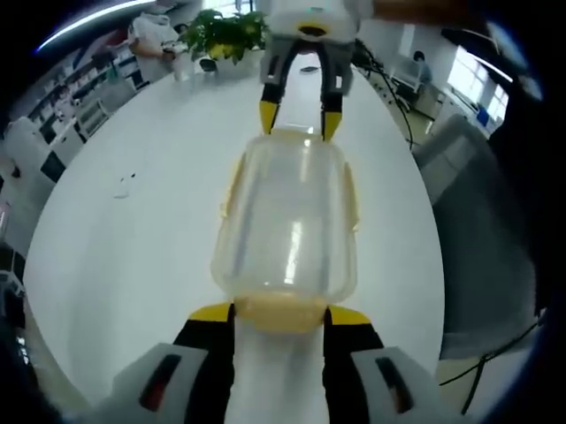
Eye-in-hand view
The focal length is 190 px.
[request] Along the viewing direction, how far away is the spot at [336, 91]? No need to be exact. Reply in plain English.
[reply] The scene depth at the spot at [336, 91] is 6 inches.
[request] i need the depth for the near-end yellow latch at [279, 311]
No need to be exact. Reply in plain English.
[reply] The distance from the camera to the near-end yellow latch at [279, 311] comes out to 4 inches.
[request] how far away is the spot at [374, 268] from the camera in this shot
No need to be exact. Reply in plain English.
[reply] The z-distance from the camera to the spot at [374, 268] is 8 inches.
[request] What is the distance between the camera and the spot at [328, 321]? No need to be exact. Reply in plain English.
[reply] Relative to the camera, the spot at [328, 321] sits at a depth of 3 inches.
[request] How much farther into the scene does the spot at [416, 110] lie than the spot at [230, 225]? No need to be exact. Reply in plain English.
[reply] The spot at [416, 110] sits deeper in the scene than the spot at [230, 225], by 88 inches.
